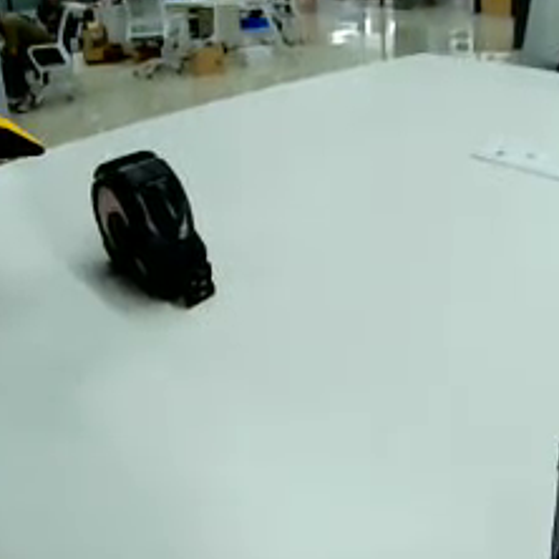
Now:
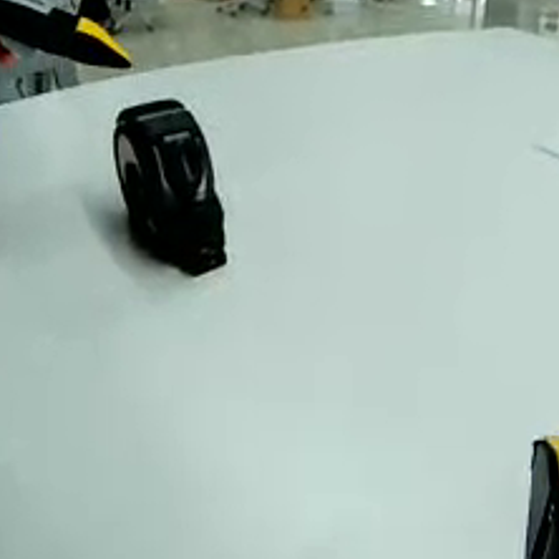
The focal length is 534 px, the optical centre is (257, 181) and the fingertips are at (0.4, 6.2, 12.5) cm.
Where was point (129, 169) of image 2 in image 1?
[112, 218]
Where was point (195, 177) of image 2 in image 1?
[178, 216]
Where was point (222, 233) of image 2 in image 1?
[208, 266]
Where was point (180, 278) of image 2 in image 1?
[173, 313]
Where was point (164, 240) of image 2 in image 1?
[155, 278]
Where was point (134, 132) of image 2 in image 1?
[116, 182]
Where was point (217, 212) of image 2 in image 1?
[200, 248]
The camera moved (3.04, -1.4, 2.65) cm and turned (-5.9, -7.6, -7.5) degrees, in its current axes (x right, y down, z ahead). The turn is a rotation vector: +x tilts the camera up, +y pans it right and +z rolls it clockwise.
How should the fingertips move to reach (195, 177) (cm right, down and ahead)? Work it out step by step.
Match in image 1: (178, 216)
Lens distortion: small
Without the rotation = (178, 216) rotated by (5.9, 7.6, 7.5) degrees = (249, 155)
Shift in x = 249 - 195 = 54 px
Pixels from centre = 249 - 257 = -8 px
Depth = (focal length * move right - pixels from centre * move ahead) / shift = (534 * 3.04 - (-8) * 2.65) / 54 = (1623.36 - (-21.2)) / 54 = 1644.56 / 54 = 30.5 cm
Right of the camera = (x - centre x) * depth / focal length = (195 - 257) * 30.5 / 534 = -3.5 cm
Down from the camera = (y - centre y) * depth / focal length = (177 - 181) * 30.5 / 534 = -0.2 cm
Offset = (right, down, depth) - fingertips = (-3.5, -0.2, 30.5) - (0.4, 6.2, 12.5) = (-3.9, -6.4, 18.0) cm
Is that point where the fingertips would close? no
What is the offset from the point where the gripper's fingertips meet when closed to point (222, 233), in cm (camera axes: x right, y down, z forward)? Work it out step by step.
Match in image 1: (208, 266)
Lens distortion: small
Without the rotation = (208, 266) rotated by (5.9, 7.6, 7.5) degrees = (272, 208)
Shift in x = 272 - 222 = 50 px
Pixels from centre = 272 - 257 = 15 px
Depth = (focal length * move right - pixels from centre * move ahead) / shift = (534 * 3.04 - 15 * 2.65) / 50 = (1623.36 - 39.75) / 50 = 1583.61 / 50 = 31.7 cm
Right of the camera = (x - centre x) * depth / focal length = (222 - 257) * 31.7 / 534 = -2.1 cm
Down from the camera = (y - centre y) * depth / focal length = (233 - 181) * 31.7 / 534 = 3.1 cm
Offset = (right, down, depth) - fingertips = (-2.1, 3.1, 31.7) - (0.4, 6.2, 12.5) = (-2.5, -3.1, 19.2) cm
Is that point where the fingertips would close? no
